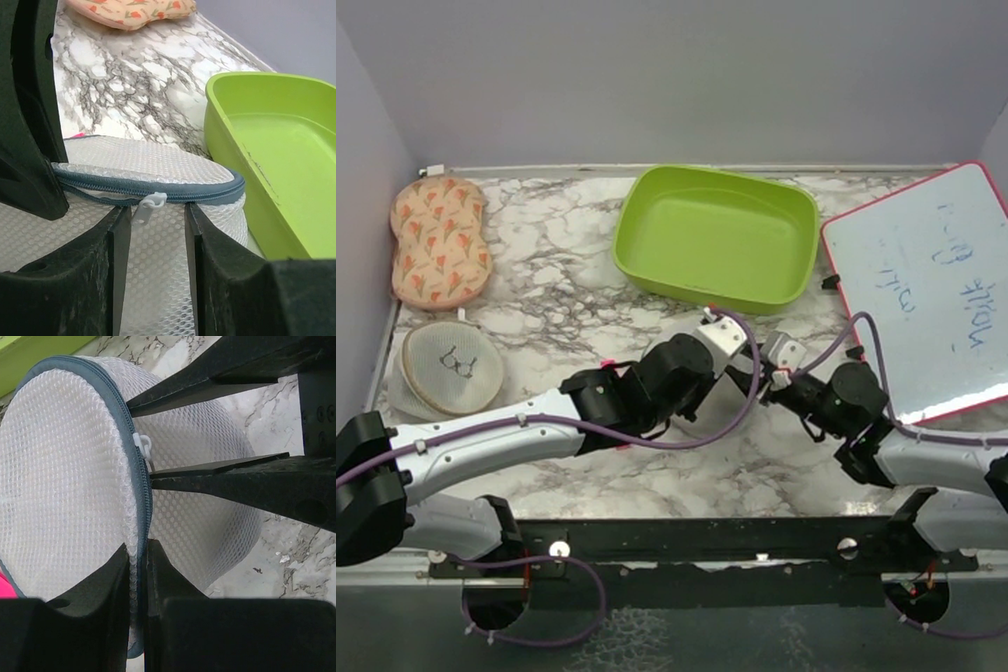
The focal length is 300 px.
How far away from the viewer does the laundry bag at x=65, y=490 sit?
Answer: The camera is separated from the laundry bag at x=65, y=490 by 16.3 cm.
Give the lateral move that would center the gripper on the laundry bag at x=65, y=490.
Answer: The off-center distance of the laundry bag at x=65, y=490 from the gripper centerline is 4.0 cm left.
